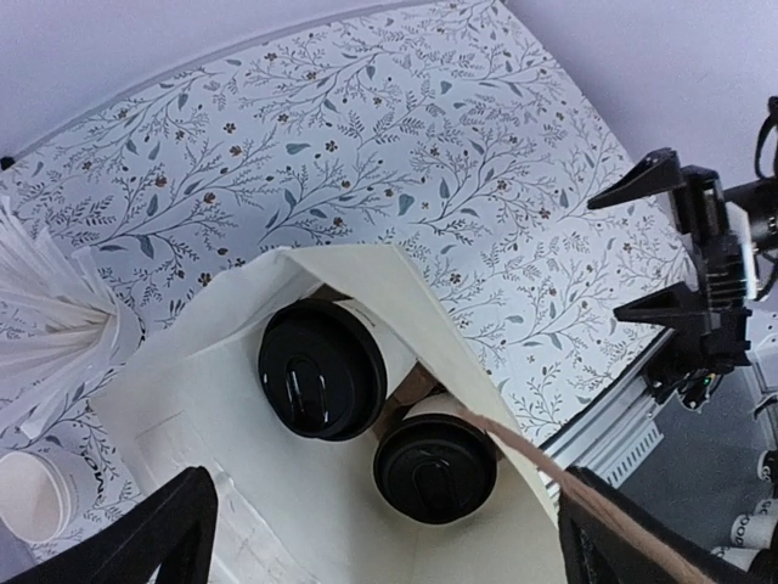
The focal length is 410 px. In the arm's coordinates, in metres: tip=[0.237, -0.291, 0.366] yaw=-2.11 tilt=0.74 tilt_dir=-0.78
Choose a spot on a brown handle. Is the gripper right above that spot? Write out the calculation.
Brown handle: pixel (605, 512)
Where the gripper would land: (319, 419)
Offset right in the image ≈ 0.039 m
Offset up in the image ≈ -0.002 m
Image right, in the arm's axes = (cos(yaw), sin(yaw)) = (cos(-2.11), sin(-2.11)) = (-0.513, -0.858)
Image up, in the arm's axes = (-sin(yaw), cos(yaw)) = (0.858, -0.513)
Move = offset right * image right + offset up * image up = 0.039 * (-0.513, -0.858) + (-0.002) * (0.858, -0.513) = (-0.022, -0.032) m
Goal = tip + move = (0.237, -0.291) + (-0.022, -0.032) = (0.215, -0.323) m
Distance to move = sqrt((-0.022)^2 + (-0.032)^2) = 0.039 m
Lined up (within 0.02 m)? 0.039 >= 0.02, so no
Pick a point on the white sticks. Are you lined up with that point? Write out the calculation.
White sticks: pixel (49, 316)
Where the gripper would land: (319, 419)
Offset right in the image ≈ -0.259 m
Offset up in the image ≈ 0.076 m
Image right, in the arm's axes = (cos(yaw), sin(yaw)) = (cos(-2.11), sin(-2.11)) = (-0.513, -0.858)
Image up, in the arm's axes = (-sin(yaw), cos(yaw)) = (0.858, -0.513)
Move = offset right * image right + offset up * image up = -0.259 * (-0.513, -0.858) + 0.076 * (0.858, -0.513) = (0.198, 0.183) m
Goal = tip + move = (0.237, -0.291) + (0.198, 0.183) = (0.435, -0.108) m
Distance to move = sqrt(0.198^2 + 0.183^2) = 0.270 m
Lined up (within 0.02 m)? 0.270 >= 0.02, so no
